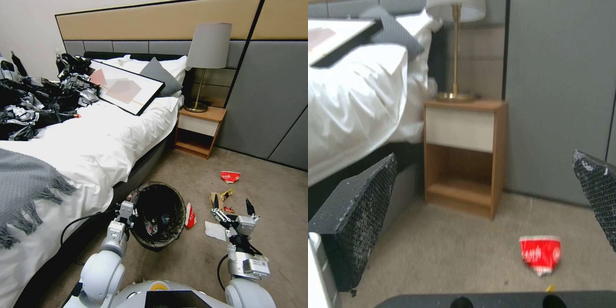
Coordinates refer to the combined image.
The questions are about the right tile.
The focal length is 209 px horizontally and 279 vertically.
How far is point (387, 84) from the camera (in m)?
0.741
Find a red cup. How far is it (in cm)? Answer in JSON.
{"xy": [540, 254], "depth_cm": 82.5}
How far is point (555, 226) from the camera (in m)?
1.041
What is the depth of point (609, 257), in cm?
87.0
